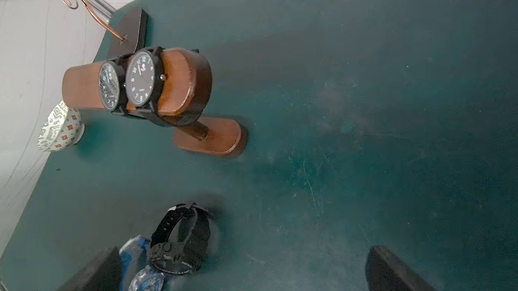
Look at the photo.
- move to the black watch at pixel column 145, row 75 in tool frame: left: 0.07 meters / up: 0.03 meters / forward: 0.12 meters
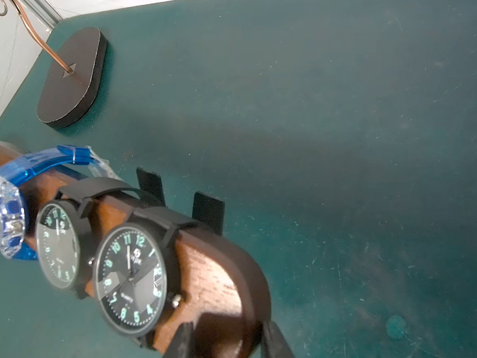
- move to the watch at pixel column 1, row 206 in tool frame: left: 0.12 meters / up: 0.01 meters / forward: 0.06 meters
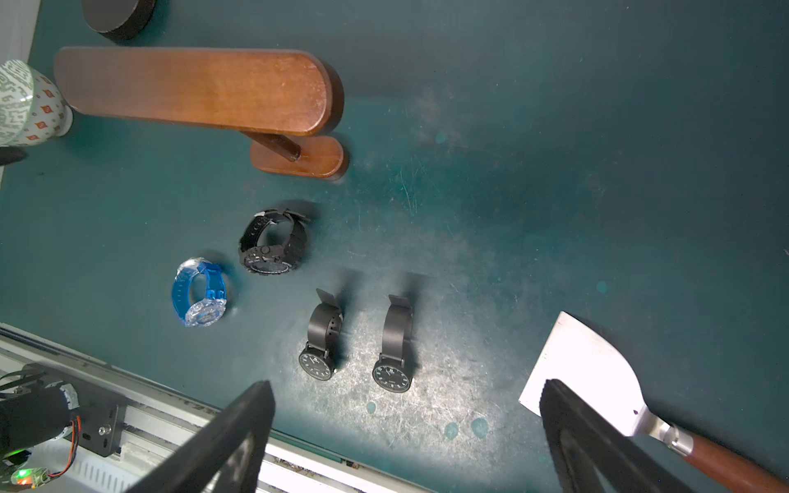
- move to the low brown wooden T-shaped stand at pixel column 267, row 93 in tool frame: left: 0.09 meters / up: 0.09 meters / forward: 0.14 meters
